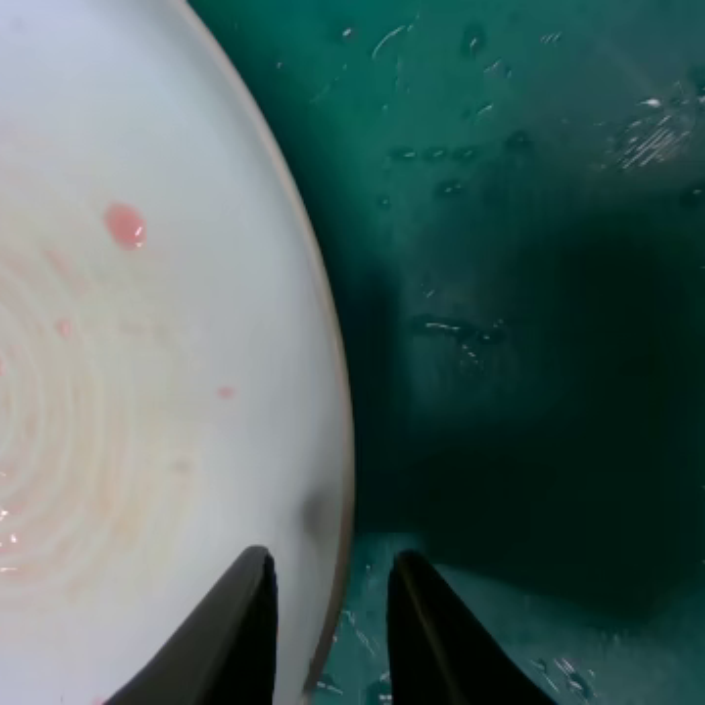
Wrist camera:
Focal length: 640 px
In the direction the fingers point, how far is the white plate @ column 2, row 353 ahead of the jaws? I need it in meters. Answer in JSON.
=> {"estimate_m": 0.040}
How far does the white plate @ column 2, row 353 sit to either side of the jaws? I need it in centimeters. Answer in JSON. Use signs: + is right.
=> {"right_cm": -6.4}
